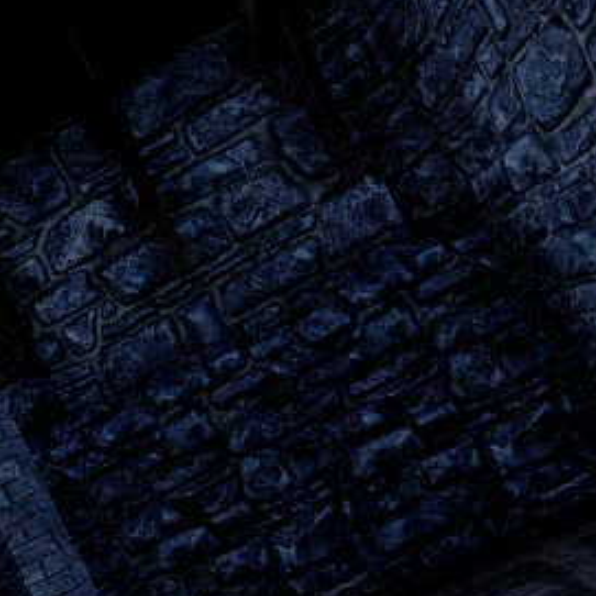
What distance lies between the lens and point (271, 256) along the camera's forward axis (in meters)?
7.63

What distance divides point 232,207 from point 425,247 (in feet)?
6.54

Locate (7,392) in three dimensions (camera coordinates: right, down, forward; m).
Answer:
(-3.23, 1.02, 7.41)

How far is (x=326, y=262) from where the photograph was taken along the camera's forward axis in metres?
7.64

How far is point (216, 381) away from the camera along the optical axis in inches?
281

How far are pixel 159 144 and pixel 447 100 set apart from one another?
9.34ft

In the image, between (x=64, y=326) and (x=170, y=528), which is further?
(x=64, y=326)

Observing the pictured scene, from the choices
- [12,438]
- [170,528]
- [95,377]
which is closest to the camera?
[12,438]

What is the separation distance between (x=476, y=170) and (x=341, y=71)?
1.77 m

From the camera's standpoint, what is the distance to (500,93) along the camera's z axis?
663 cm

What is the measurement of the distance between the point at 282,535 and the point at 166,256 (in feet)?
10.4

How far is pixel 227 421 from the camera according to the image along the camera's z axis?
6.94 meters

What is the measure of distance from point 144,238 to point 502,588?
15.9 ft

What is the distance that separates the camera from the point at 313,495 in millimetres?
6779

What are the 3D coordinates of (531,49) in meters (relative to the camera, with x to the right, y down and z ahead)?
(1.59, -1.69, 5.93)

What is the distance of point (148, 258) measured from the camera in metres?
7.59

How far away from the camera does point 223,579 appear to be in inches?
259

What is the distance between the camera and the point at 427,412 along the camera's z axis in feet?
23.0

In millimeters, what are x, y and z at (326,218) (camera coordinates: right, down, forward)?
(235, -746, 7710)

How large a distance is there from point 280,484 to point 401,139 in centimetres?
370

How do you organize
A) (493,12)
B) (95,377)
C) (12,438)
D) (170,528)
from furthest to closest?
(95,377) → (170,528) → (493,12) → (12,438)

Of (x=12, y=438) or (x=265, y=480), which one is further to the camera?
(x=265, y=480)
